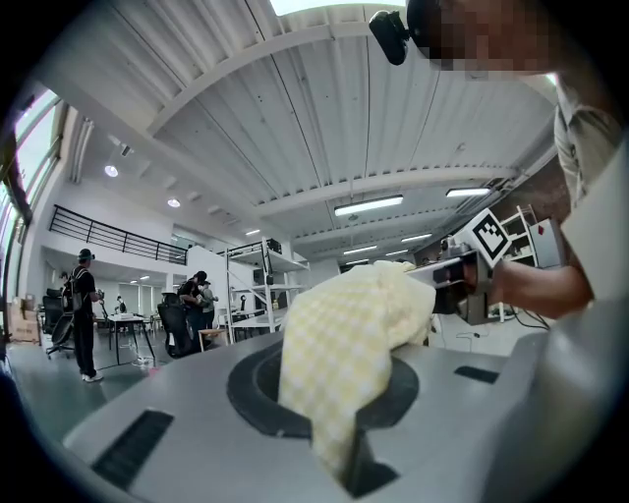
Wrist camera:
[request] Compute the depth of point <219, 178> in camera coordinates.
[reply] 1.66 metres
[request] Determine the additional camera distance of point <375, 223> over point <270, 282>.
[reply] 2.40 metres
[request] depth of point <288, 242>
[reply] 3.75 metres
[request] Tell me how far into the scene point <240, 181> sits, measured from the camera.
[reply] 1.88 metres
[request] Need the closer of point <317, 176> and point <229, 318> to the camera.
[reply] point <229, 318>
